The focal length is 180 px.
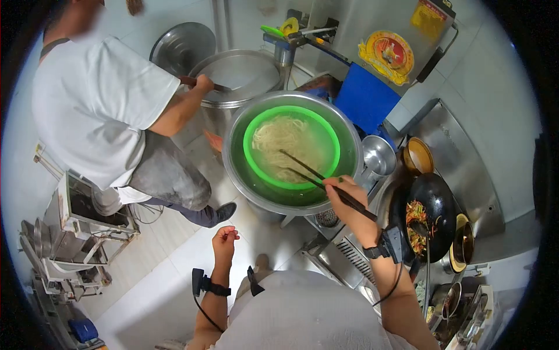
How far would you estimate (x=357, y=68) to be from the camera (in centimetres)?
46.1

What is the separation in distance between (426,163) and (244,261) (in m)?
1.283

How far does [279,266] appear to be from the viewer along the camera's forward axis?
119.0cm

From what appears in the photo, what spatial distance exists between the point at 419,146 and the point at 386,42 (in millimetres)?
597

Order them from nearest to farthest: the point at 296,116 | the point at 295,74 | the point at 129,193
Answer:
1. the point at 129,193
2. the point at 296,116
3. the point at 295,74

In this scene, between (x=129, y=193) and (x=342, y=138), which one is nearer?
(x=129, y=193)

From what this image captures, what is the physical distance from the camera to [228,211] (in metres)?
1.301

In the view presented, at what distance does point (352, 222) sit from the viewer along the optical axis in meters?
0.296

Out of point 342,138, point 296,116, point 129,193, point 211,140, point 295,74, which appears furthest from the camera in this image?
point 295,74

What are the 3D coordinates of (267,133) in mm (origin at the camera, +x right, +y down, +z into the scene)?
(-22, -151, 582)

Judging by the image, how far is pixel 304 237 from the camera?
1.237 meters

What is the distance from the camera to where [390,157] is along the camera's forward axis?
588 mm

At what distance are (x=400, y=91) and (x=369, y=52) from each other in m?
0.153

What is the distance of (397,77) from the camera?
37.4 centimetres

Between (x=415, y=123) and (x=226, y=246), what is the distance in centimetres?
98.8

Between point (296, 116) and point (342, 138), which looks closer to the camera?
point (342, 138)

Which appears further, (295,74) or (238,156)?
(295,74)

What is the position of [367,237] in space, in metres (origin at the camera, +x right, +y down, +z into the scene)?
(0.172, 0.105, 0.282)

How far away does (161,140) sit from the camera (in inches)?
17.26

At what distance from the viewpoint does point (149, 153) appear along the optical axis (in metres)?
0.393

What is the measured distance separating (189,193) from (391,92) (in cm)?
82.6

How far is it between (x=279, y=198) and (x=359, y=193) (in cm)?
25.4

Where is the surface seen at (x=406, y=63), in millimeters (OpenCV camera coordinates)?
(372, -326, 317)
